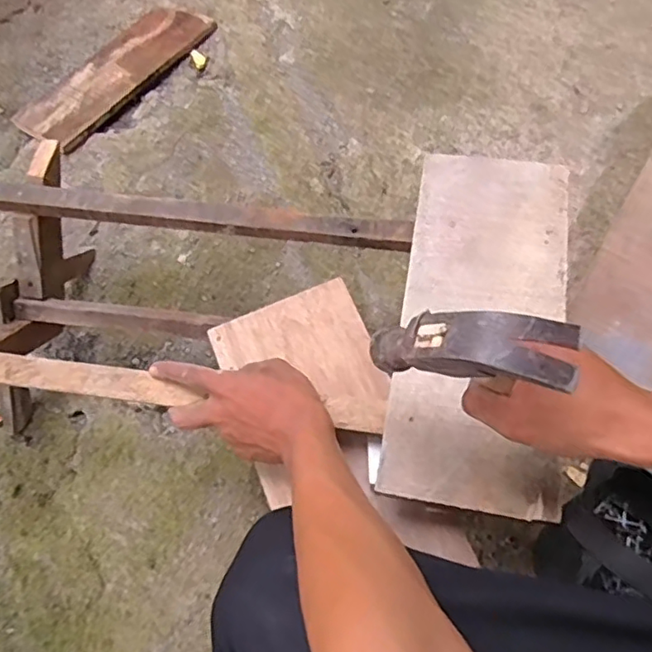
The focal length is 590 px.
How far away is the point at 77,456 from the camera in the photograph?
2.313 ft

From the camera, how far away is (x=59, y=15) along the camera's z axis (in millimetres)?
1068

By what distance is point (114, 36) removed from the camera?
3.333ft

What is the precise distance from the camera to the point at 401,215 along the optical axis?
0.81m

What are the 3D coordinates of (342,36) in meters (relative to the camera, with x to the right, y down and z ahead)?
(0.028, -0.472, 0.957)

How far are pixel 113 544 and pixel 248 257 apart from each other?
0.39m

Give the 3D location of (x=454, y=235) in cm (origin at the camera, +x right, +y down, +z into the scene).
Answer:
(12.3, -8.7, 56.0)

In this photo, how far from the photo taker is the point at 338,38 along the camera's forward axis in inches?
37.65

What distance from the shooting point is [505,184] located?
58.1 cm

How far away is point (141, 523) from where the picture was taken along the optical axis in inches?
26.23

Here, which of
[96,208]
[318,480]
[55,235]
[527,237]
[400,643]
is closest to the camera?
[400,643]

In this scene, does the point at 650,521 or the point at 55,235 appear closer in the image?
the point at 650,521

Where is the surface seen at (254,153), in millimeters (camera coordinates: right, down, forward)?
(-107, -259, 879)

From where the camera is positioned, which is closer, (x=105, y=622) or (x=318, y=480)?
(x=318, y=480)

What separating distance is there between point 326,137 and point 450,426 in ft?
1.81

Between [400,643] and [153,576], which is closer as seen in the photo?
[400,643]

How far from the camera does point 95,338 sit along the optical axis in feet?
2.56

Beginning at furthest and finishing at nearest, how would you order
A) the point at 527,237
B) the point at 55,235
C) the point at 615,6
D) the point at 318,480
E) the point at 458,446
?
the point at 615,6 > the point at 55,235 > the point at 527,237 > the point at 458,446 > the point at 318,480

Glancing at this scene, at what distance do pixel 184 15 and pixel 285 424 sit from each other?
2.766ft

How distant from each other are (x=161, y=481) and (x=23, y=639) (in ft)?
0.69

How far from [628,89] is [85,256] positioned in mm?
828

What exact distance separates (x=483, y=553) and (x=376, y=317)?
0.30 metres

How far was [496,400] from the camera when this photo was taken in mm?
373
